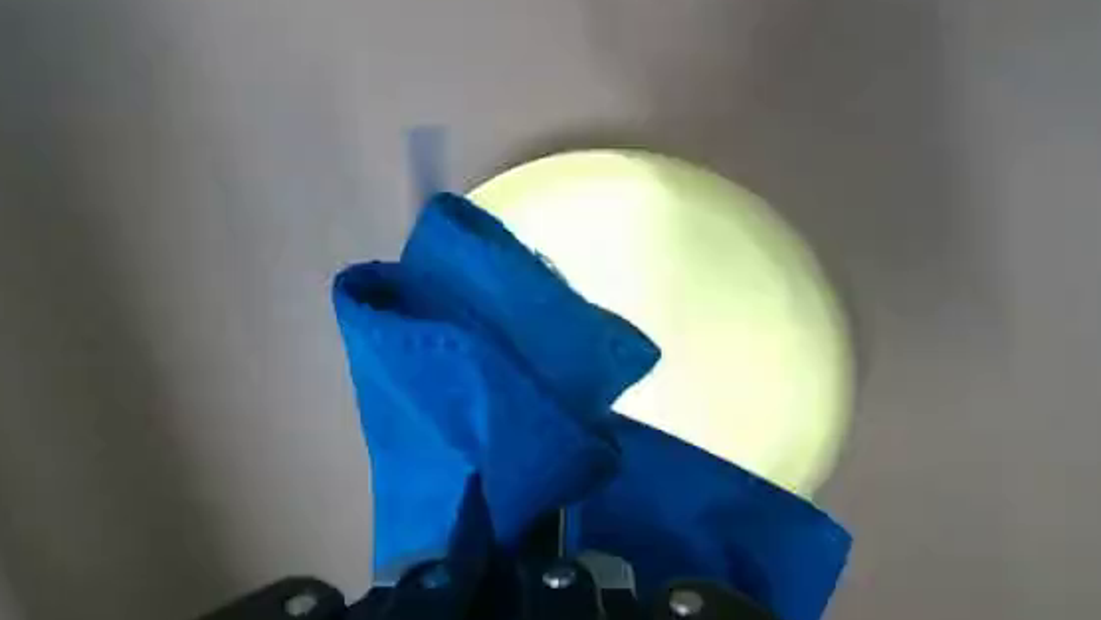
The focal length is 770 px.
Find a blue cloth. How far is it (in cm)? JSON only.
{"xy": [490, 373], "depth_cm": 13.1}
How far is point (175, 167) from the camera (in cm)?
34.7
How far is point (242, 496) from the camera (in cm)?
39.2
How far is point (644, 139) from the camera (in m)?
0.300
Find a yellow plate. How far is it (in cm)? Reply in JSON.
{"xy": [652, 234], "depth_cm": 30.5}
